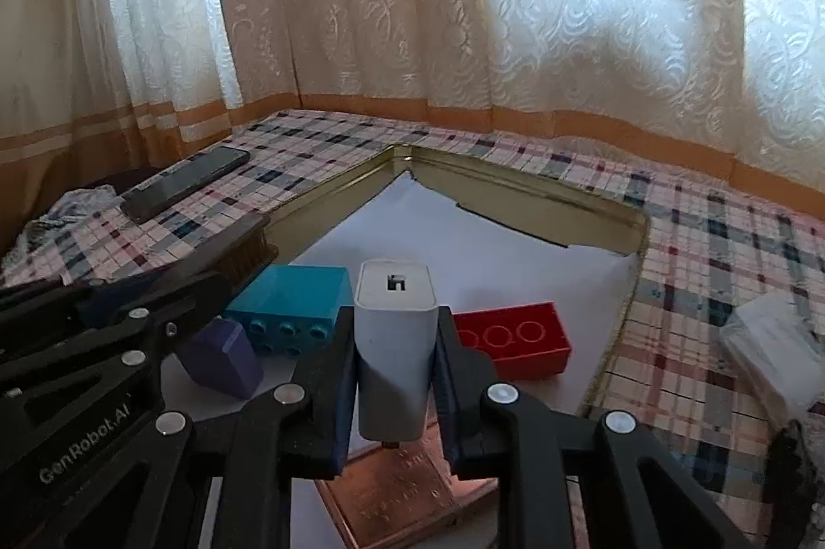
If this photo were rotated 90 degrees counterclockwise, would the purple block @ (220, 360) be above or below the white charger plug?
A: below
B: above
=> A
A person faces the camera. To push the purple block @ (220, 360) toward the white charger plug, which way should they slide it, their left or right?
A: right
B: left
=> B
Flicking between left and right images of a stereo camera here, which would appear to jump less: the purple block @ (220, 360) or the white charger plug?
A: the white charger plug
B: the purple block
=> B
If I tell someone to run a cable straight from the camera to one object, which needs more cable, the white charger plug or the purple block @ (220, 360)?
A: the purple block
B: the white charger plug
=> A
